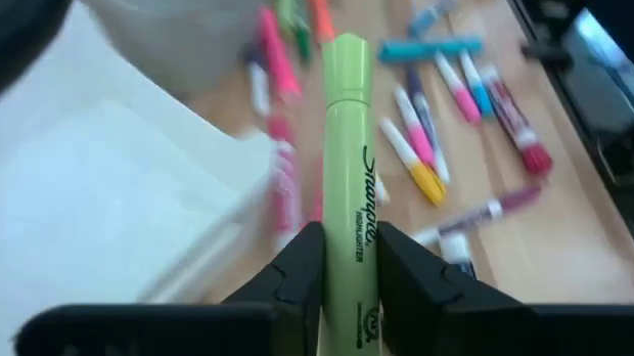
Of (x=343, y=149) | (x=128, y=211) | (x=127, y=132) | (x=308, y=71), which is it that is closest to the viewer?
(x=343, y=149)

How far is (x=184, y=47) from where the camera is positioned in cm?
24.6

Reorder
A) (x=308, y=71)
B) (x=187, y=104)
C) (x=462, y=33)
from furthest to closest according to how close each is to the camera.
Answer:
1. (x=462, y=33)
2. (x=308, y=71)
3. (x=187, y=104)

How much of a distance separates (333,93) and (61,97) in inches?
9.18

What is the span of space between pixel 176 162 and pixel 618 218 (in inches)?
13.99

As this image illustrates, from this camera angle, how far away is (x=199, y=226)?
220mm

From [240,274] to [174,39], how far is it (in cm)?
17.0

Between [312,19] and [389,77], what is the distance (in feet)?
0.36

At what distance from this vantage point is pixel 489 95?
1.032ft

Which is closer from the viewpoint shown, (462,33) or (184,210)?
(184,210)

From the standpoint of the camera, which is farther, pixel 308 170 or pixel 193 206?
pixel 308 170

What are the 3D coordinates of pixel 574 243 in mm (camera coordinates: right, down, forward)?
(197, 51, 249)

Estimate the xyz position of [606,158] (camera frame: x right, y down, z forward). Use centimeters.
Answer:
(25.6, -1.8, 28.7)

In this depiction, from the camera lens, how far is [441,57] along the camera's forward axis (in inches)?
13.51

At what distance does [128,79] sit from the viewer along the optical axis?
0.23 meters

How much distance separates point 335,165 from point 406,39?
0.32 metres

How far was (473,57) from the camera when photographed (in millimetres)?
364

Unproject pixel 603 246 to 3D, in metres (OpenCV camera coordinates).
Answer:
(0.223, 0.053, 0.252)

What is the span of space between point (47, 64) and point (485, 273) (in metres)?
0.34

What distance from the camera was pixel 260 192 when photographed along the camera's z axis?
0.519 ft

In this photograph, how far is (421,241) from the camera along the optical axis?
0.746ft

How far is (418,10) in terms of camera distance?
0.40 m

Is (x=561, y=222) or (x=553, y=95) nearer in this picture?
(x=561, y=222)
